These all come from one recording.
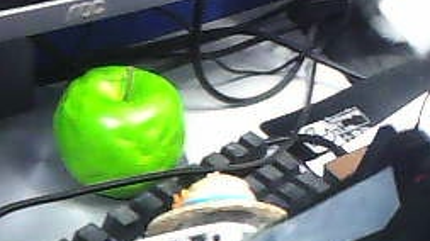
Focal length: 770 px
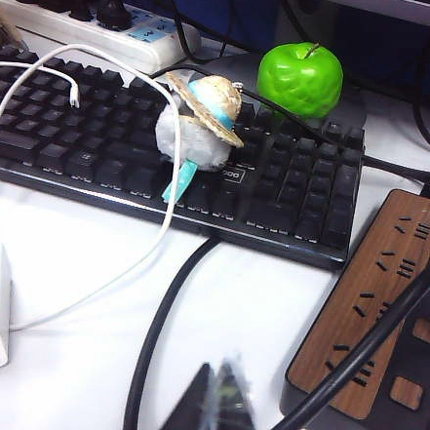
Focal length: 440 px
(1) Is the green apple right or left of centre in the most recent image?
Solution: right
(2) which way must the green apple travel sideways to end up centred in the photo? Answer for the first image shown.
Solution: right
